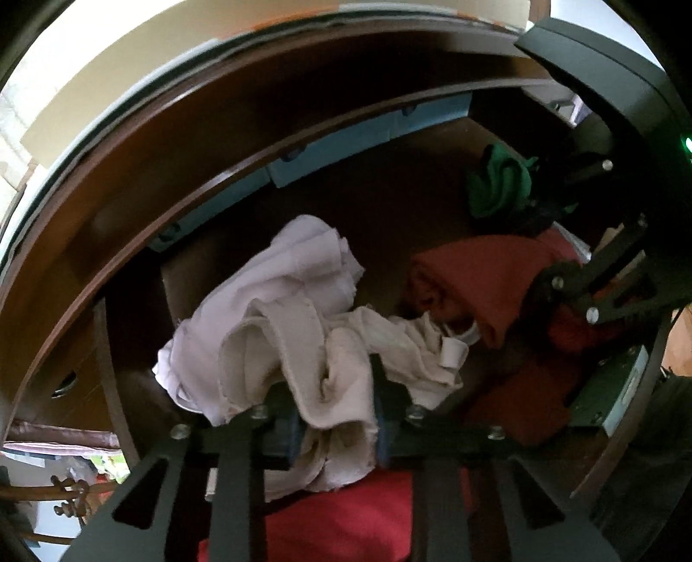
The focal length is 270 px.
Is the open wooden drawer at [389, 203] or the surface at [416, 358] the nearer one?
=> surface at [416, 358]
Is the surface at [406, 185] or the surface at [214, 320] the nearer one?
=> surface at [214, 320]
Is the surface at [483, 187] or the surface at [426, 435] the nearer one?
=> surface at [426, 435]
Is the surface at [311, 204] or the surface at [487, 210] the nearer one?
=> surface at [487, 210]
Please estimate how far the surface at [426, 435] lies from the open wooden drawer at [389, 203]. Answer in mm. Digits only.
=> 150
Measure the straight-line distance from the surface at [214, 320] to the surface at [416, 358]. Answer in mm. Digits only.
=> 92
